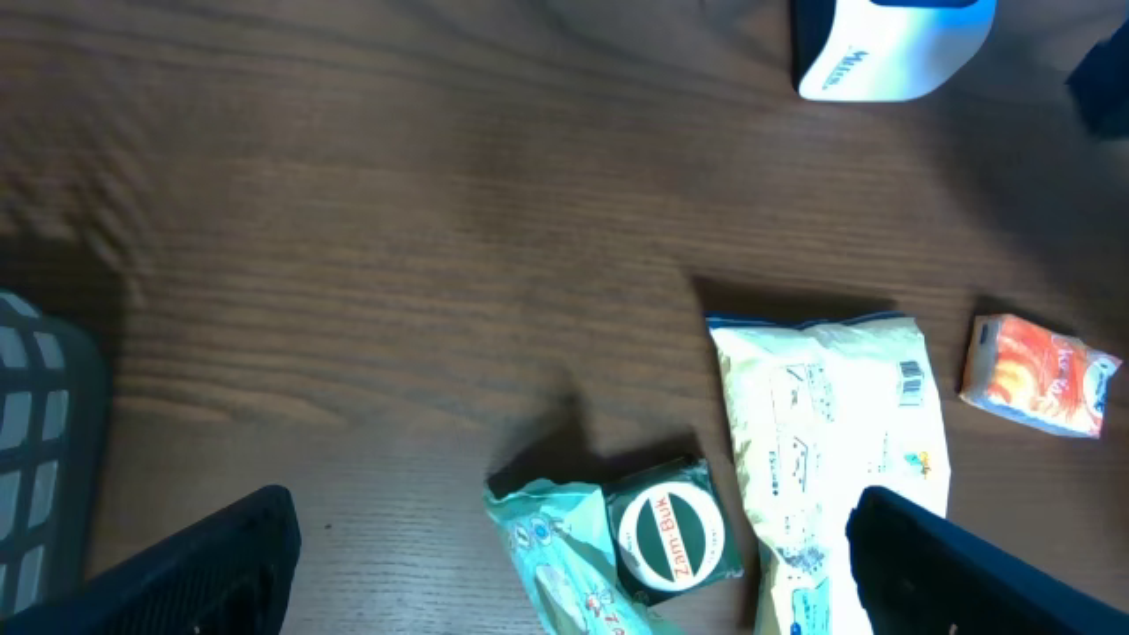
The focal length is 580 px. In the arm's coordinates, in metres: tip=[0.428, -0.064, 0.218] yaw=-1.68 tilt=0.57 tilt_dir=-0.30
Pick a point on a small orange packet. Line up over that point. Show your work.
Small orange packet: at (1036, 376)
Where the gripper would land: (518, 422)
Gap right in the picture ≈ 0.284 m
Gap up in the picture ≈ 0.027 m
Picture right, in the arm's axes = (cos(yaw), sin(yaw)) = (cos(-1.68), sin(-1.68)) = (-0.109, -0.994)
Picture up, in the arm's axes = (-sin(yaw), cos(yaw)) = (0.994, -0.109)
Move = gap right * picture right + gap up * picture up = 0.284 * (-0.109, -0.994) + 0.027 * (0.994, -0.109) = (-0.004, -0.285) m
Target = tip + move = (0.428, -0.064) + (-0.004, -0.285) = (0.424, -0.349) m
Distance to move = sqrt((-0.004)^2 + (-0.285)^2) = 0.285 m
Lined up before moving (within 0.02 m)? 0.285 >= 0.02, so no
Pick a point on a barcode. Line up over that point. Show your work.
Barcode: at (911, 371)
Where the gripper would land: (518, 422)
Gap right in the picture ≈ 0.200 m
Gap up in the picture ≈ 0.029 m
Picture right, in the arm's axes = (cos(yaw), sin(yaw)) = (cos(-1.68), sin(-1.68)) = (-0.109, -0.994)
Picture up, in the arm's axes = (-sin(yaw), cos(yaw)) = (0.994, -0.109)
Move = gap right * picture right + gap up * picture up = 0.200 * (-0.109, -0.994) + 0.029 * (0.994, -0.109) = (0.007, -0.202) m
Target = tip + move = (0.428, -0.064) + (0.007, -0.202) = (0.435, -0.266) m
Distance to move = sqrt(0.007^2 + (-0.202)^2) = 0.202 m
Lined up before moving (within 0.02 m)? 0.202 >= 0.02, so no
